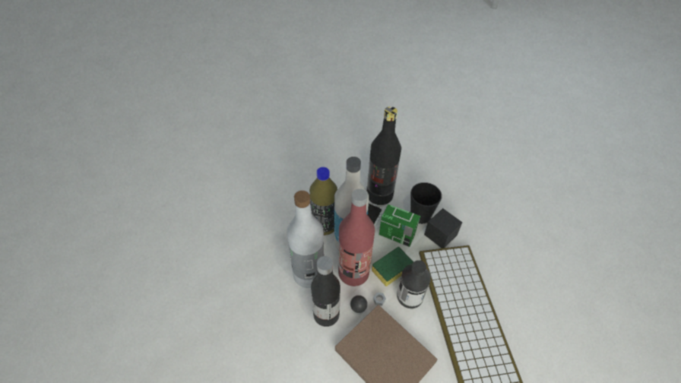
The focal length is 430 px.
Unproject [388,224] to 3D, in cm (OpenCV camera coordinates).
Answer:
(11.7, 8.2, 107.0)

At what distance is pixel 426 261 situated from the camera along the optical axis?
3.475ft

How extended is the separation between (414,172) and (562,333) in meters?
0.551

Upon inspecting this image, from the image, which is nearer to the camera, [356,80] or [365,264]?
[365,264]

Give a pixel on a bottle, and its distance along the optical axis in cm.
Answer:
(323, 200), 100.5 cm

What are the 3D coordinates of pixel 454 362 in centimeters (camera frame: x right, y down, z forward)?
(23.8, 35.9, 90.7)

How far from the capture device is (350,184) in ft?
2.967

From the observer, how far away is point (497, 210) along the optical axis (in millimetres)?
1178

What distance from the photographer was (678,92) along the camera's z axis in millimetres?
1512

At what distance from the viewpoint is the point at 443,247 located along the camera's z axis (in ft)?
3.571

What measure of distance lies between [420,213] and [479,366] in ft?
1.238

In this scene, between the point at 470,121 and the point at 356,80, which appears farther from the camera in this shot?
the point at 356,80

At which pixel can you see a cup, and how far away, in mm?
(425, 197), 1149 mm

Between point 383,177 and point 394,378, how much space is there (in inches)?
18.41

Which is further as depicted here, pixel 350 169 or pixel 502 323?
pixel 502 323

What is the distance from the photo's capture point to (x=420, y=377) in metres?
0.875

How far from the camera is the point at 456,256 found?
1.066m

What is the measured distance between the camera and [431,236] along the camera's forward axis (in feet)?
3.615

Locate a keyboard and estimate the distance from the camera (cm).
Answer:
[468, 318], 96.6 cm

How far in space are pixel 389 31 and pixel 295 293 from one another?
1176mm
